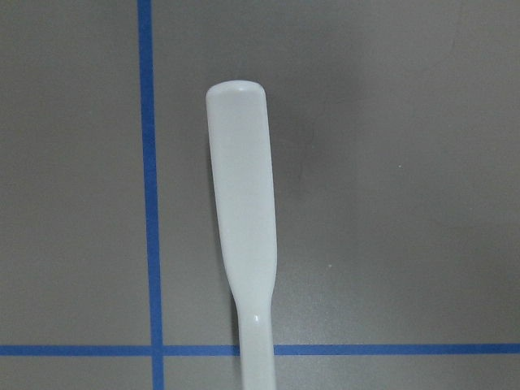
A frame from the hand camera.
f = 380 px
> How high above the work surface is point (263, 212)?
About 5.4 cm
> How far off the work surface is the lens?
About 30.2 cm
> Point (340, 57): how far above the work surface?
About 0.0 cm
